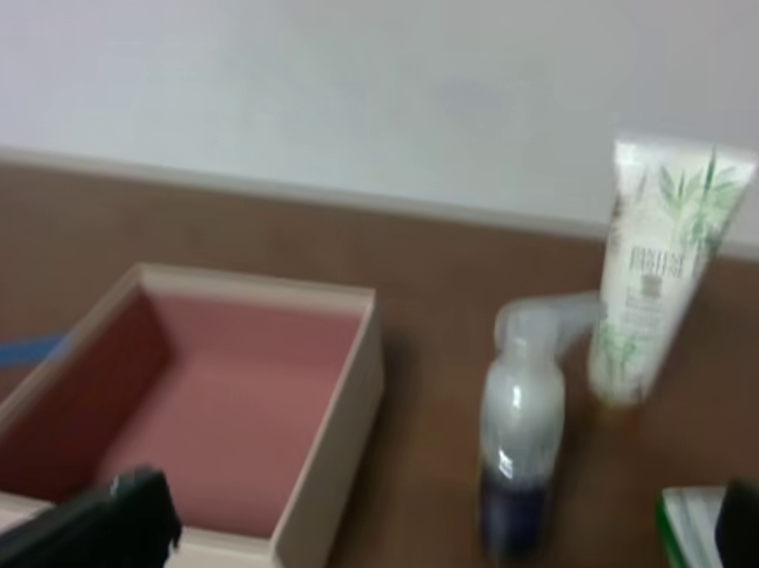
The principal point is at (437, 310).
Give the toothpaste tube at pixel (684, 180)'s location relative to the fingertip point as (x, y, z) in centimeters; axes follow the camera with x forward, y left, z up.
(21.9, -13.7, 10.7)
